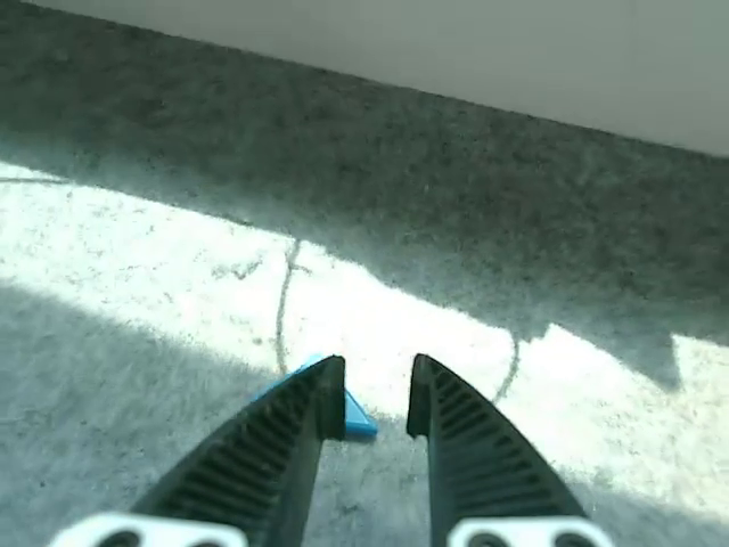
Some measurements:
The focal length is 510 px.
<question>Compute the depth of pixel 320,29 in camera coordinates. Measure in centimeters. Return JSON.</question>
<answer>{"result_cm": 26.9}</answer>
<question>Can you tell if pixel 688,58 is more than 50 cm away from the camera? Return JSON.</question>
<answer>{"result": false}</answer>
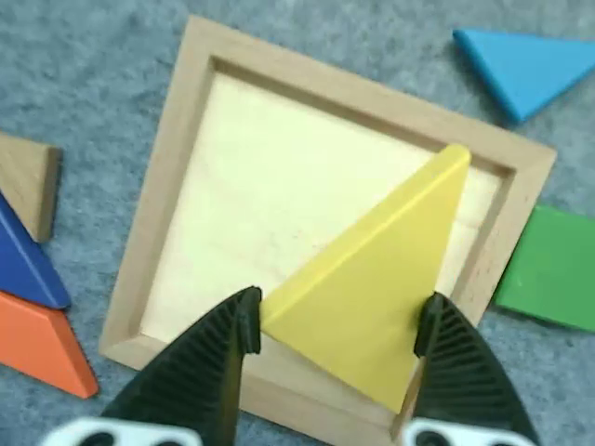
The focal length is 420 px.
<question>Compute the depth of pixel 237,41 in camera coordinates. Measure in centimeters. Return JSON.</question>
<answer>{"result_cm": 12.9}</answer>
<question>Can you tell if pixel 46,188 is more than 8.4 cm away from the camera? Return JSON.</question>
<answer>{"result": true}</answer>
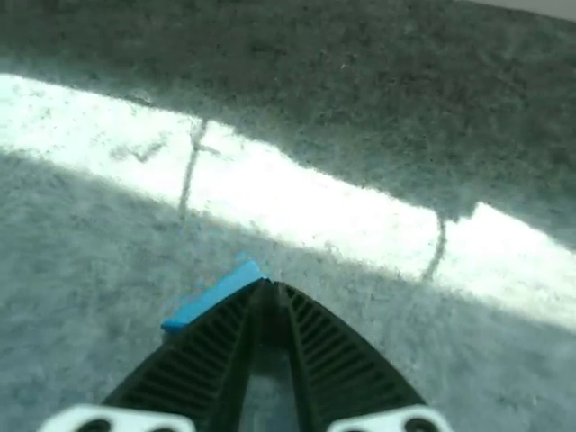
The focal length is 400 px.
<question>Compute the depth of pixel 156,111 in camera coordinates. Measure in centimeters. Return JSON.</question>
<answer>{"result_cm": 16.2}</answer>
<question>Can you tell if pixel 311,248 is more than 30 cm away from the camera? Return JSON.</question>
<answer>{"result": false}</answer>
